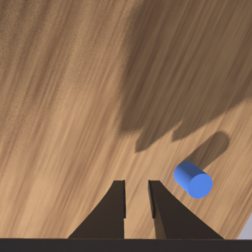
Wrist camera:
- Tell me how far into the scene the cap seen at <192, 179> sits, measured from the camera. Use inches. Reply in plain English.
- The estimated depth of the cap seen at <192, 179> from the camera is 6.4 in.
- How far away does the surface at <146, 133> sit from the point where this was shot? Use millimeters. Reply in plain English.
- The surface at <146, 133> lies at roughly 167 mm from the camera.
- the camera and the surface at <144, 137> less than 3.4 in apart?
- No.
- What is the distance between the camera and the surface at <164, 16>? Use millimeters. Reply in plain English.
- From the viewpoint of this photo, the surface at <164, 16> is 150 mm away.
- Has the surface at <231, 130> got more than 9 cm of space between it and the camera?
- Yes.
